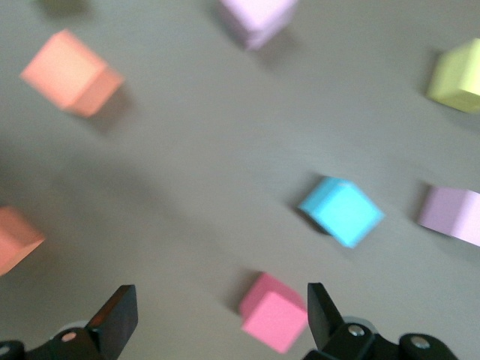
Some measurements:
Query: Give me the fingertip distance to the yellow cube.
Result: The yellow cube sits 39.0 cm from the gripper's fingertips.
Query: Before approaching the orange block @ column 67, row 73, how far must I move horizontally and vertically to be lined up?
Result: Lining the jaws up with the orange block @ column 67, row 73 requires a translation of 17.8 cm left and 15.9 cm up.
Query: How much space is there between your fingertips and the pink block @ column 272, row 309?
Result: Distance from the fingertips to the pink block @ column 272, row 309: 20.9 cm.
